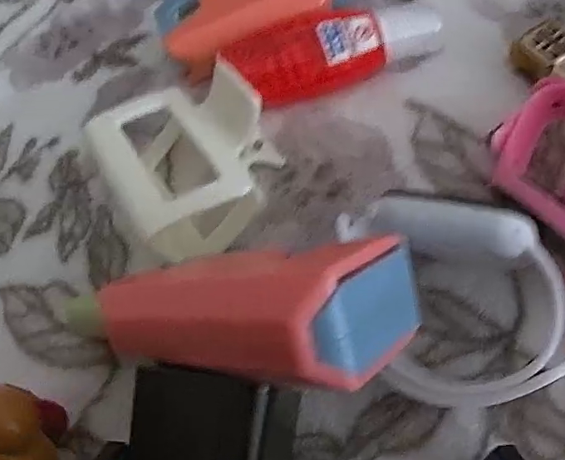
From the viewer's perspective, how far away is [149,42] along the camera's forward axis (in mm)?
218

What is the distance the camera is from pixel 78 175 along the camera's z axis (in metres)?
0.199

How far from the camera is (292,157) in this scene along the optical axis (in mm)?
174

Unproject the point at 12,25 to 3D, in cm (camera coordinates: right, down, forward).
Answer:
(-16.7, -13.3, 27.0)

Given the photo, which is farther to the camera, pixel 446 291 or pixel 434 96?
pixel 434 96

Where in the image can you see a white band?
[505,254]

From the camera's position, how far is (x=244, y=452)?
3.98 inches

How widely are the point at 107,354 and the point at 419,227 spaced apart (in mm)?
110

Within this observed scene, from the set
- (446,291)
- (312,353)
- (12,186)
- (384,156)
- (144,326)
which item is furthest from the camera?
(12,186)

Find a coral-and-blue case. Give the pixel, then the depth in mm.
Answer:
[262, 318], 94 mm

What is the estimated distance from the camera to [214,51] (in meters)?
0.178

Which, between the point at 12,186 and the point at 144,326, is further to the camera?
the point at 12,186

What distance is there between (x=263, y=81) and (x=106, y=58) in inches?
3.97

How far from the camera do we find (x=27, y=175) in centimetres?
20.9

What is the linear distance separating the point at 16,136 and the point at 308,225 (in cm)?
15.6

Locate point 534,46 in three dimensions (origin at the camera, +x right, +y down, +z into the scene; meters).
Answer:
(0.084, -0.066, 0.152)

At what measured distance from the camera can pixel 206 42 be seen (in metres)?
0.179

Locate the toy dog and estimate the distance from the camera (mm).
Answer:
[6,455], 113 mm

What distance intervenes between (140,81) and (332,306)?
16.1 centimetres

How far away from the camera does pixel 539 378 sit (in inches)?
4.94

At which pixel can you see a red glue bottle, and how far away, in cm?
(314, 54), 16.4 cm
